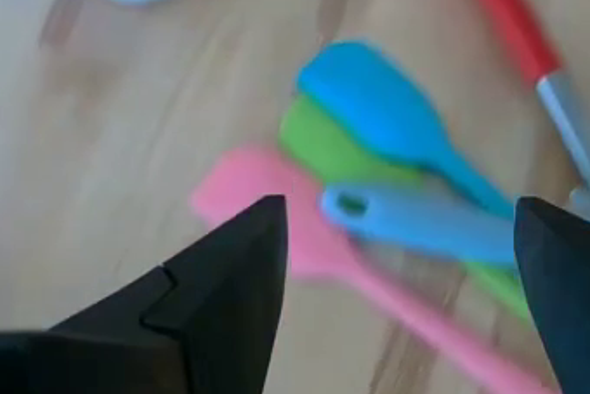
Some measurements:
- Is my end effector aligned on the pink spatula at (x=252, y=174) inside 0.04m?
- No.
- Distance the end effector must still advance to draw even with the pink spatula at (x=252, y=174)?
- 4.5in.
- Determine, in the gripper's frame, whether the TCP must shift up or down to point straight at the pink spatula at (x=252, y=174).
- Down.
